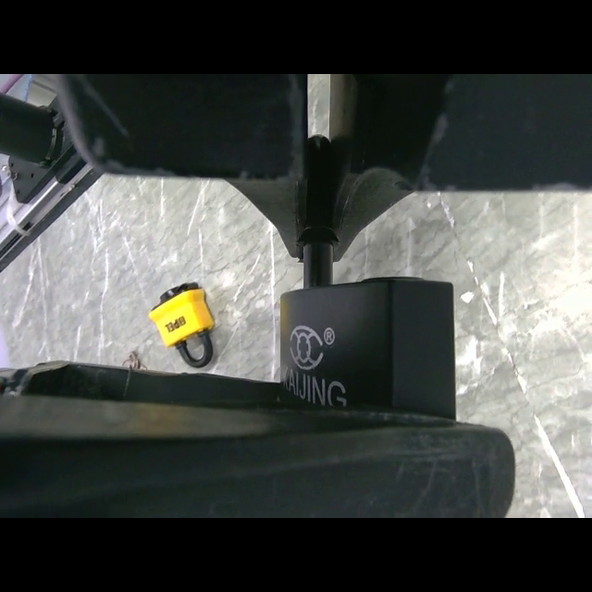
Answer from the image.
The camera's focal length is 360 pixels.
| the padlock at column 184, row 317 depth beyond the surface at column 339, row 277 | 4.2cm |
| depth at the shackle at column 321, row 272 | 10.8cm |
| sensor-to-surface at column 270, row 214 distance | 9.7cm |
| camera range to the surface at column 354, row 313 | 8.3cm |
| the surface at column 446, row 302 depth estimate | 7.9cm |
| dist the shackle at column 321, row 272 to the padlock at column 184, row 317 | 21.7cm |
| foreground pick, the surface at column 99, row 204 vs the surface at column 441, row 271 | the surface at column 441, row 271 |
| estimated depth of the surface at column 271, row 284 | 28.6cm |
